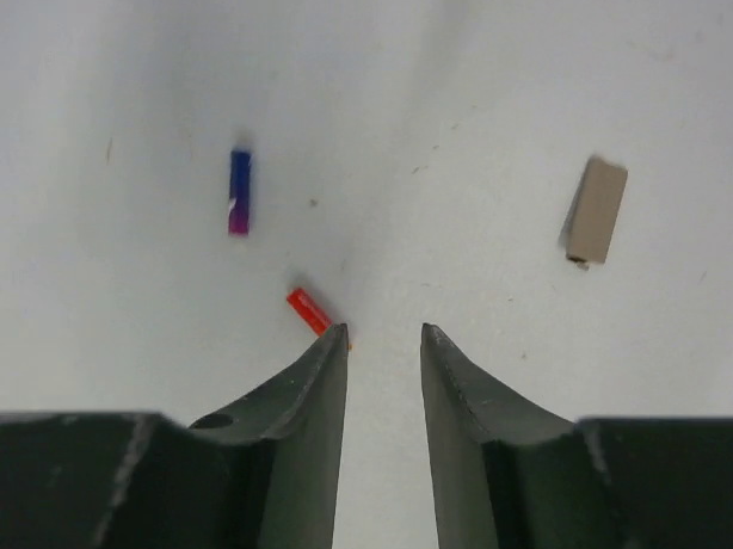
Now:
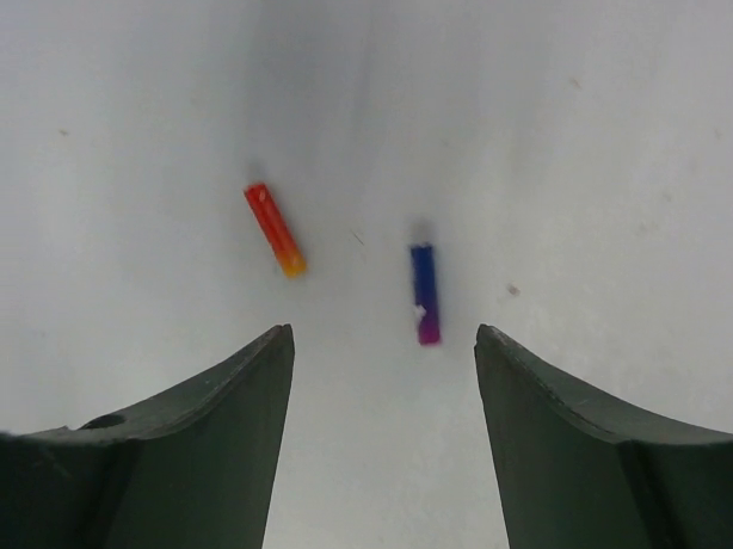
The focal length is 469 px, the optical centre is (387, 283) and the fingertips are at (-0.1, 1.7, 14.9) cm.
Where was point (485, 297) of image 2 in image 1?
[289, 206]
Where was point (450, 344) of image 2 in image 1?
[253, 240]
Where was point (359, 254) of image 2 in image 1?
[188, 147]
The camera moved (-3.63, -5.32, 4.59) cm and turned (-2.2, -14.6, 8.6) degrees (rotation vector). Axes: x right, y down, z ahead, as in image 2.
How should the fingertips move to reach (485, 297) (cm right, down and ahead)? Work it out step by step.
Match in image 1: (289, 206)
Lens distortion: small
With the camera's turn undone = (289, 206) rotated by (2.2, 14.6, -8.6) degrees = (398, 196)
Shift in y = 196 - 297 = -101 px
Pixels from centre = 196 - 283 = -87 px
Depth = (focal length * move down - pixels from centre * move ahead) / shift = (469 * (-5.32) - (-87) * 4.59) / (-101) = (-2495.08 - (-399.33)) / (-101) = -2095.75 / (-101) = 20.8 cm
Right of the camera = (x - centre x) * depth / focal length = (485 - 387) * 20.8 / 469 = 4.3 cm
Down from the camera = (y - centre y) * depth / focal length = (297 - 283) * 20.8 / 469 = 0.6 cm
From the fingertips = (right, down, depth) - fingertips = (4.3, 0.6, 20.8) - (-0.1, 1.7, 14.9) = (4.4, -1.1, 5.9) cm
Would closing now pinch that exact spot? no
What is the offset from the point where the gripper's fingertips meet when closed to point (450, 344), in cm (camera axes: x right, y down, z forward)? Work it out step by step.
Match in image 1: (253, 240)
Lens distortion: small
With the camera's turn undone = (253, 240) rotated by (2.2, 14.6, -8.6) degrees = (369, 235)
Shift in y = 235 - 344 = -109 px
Pixels from centre = 235 - 283 = -48 px
Depth = (focal length * move down - pixels from centre * move ahead) / shift = (469 * (-5.32) - (-48) * 4.59) / (-109) = (-2495.08 - (-220.32)) / (-109) = -2274.76 / (-109) = 20.9 cm
Right of the camera = (x - centre x) * depth / focal length = (450 - 387) * 20.9 / 469 = 2.8 cm
Down from the camera = (y - centre y) * depth / focal length = (344 - 283) * 20.9 / 469 = 2.7 cm
From the fingertips = (right, down, depth) - fingertips = (2.8, 2.7, 20.9) - (-0.1, 1.7, 14.9) = (2.9, 1.0, 6.0) cm
Would closing now pinch that exact spot? no
